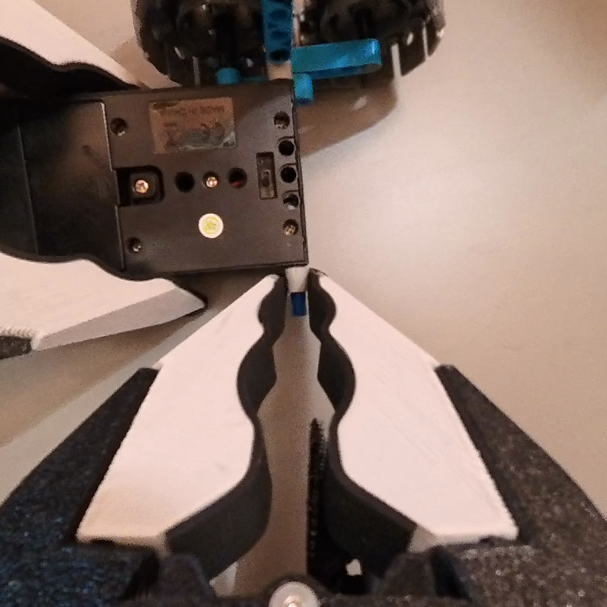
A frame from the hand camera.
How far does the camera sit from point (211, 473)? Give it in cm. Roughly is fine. 7cm, roughly.
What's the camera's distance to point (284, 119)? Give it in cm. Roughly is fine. Maybe 14cm.
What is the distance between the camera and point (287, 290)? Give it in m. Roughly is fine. Point (287, 290) sits about 0.15m away.
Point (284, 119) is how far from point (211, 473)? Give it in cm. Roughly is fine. It comes to 11cm.
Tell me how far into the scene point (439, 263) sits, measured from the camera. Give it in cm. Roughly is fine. The camera is 17cm from point (439, 263).
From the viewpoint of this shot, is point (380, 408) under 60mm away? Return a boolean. False
